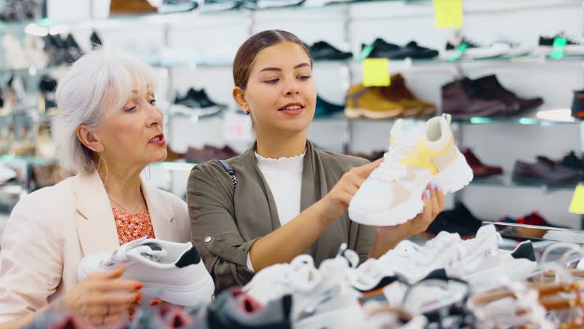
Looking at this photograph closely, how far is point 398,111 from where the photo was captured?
4.19m

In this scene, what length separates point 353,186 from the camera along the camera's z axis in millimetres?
1420

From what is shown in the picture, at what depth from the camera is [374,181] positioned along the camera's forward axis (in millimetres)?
1397

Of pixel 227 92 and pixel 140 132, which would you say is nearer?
pixel 140 132

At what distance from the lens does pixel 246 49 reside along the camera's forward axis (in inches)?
69.9

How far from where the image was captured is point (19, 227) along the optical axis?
161cm

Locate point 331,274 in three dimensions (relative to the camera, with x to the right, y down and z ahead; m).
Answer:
(0.06, 0.17, 1.04)

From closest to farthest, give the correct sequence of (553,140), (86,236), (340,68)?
(86,236) < (553,140) < (340,68)

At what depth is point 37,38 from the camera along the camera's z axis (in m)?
6.08

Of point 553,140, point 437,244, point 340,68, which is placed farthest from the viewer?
point 340,68

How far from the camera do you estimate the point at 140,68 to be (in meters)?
1.78

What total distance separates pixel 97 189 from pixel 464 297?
3.55 feet

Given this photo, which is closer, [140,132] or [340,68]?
[140,132]

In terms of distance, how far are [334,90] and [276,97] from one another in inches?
130

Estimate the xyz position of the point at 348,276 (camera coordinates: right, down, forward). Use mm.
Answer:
(97, 191, 1126)

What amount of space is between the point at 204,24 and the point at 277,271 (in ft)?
15.3

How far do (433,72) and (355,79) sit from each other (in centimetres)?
60

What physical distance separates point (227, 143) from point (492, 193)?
215 cm

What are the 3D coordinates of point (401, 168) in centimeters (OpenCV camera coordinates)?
(24, 1, 143)

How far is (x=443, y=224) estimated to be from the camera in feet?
13.0

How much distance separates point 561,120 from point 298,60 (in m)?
2.49

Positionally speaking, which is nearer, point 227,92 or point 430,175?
point 430,175

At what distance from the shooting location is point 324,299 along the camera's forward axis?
3.47 ft
